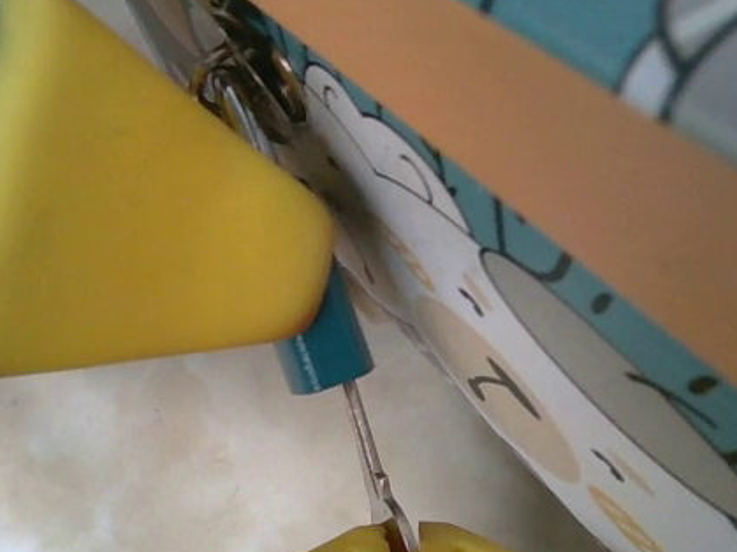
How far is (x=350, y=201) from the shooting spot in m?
0.093

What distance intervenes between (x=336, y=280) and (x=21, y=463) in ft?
0.345

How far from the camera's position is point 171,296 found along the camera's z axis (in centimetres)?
6.7

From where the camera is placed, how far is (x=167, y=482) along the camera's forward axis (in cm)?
13.7

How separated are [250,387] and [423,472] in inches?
1.62

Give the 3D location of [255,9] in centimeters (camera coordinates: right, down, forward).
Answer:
(-1.2, -2.9, 7.7)

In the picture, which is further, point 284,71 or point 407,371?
point 407,371

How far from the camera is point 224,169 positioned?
0.069m

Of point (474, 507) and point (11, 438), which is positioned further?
point (11, 438)

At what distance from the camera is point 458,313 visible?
3.20 inches

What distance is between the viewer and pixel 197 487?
134 mm

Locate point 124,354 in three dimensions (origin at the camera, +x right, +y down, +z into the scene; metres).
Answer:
(-0.023, 0.007, 0.064)

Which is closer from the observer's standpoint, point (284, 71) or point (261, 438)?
point (284, 71)

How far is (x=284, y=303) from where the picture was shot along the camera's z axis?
76mm

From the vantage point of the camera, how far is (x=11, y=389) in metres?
0.163

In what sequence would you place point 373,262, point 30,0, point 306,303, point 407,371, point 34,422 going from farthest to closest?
point 34,422 > point 407,371 > point 373,262 > point 306,303 > point 30,0

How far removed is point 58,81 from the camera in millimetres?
57

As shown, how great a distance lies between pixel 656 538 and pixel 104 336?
6.0cm

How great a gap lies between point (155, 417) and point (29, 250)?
9.5 cm

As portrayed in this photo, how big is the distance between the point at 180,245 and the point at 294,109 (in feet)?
0.094

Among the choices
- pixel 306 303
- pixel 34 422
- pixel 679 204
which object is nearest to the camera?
pixel 679 204

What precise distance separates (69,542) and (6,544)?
0.053 feet

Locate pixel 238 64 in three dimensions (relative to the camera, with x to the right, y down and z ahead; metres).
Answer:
(-0.016, -0.026, 0.085)
